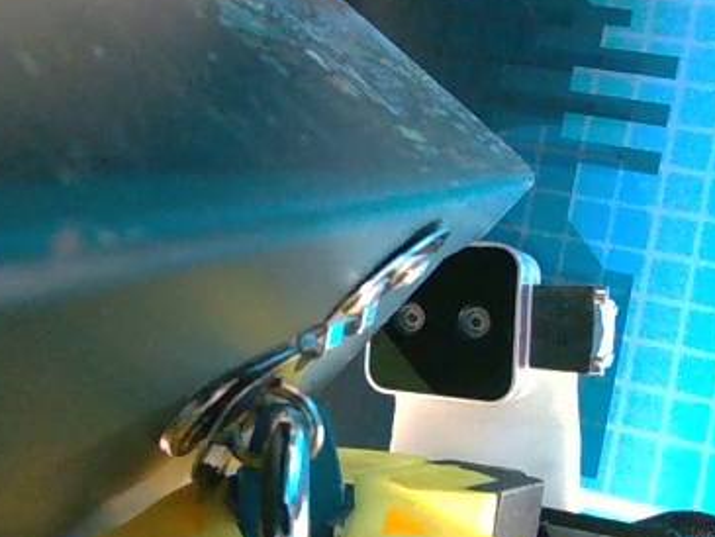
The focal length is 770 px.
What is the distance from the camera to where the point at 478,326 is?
0.676 feet

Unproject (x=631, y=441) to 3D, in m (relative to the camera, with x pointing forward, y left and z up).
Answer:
(0.657, -0.226, -0.143)

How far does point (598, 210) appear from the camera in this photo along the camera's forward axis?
0.681m

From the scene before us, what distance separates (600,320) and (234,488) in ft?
0.470

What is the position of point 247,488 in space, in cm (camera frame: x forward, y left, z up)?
(8.5, 1.2, -2.5)

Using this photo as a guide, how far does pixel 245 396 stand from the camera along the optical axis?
3.47 inches

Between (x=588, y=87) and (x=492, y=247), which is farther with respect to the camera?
(x=588, y=87)

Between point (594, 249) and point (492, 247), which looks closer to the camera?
point (492, 247)

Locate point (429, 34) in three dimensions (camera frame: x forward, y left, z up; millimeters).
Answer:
(717, -67, 219)

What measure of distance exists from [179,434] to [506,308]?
134 mm

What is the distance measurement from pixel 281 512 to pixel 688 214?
661 millimetres

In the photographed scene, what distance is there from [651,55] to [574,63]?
0.064 metres

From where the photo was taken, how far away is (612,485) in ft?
2.148

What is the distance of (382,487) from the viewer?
9.1cm

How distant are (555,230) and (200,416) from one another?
0.631 meters

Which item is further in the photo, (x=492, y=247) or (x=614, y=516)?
(x=614, y=516)

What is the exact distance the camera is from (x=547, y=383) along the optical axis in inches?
8.33

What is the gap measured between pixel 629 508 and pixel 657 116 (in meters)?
0.332

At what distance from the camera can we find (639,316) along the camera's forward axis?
0.667 m

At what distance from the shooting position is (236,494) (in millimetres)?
85

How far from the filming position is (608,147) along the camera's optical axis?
2.247 feet
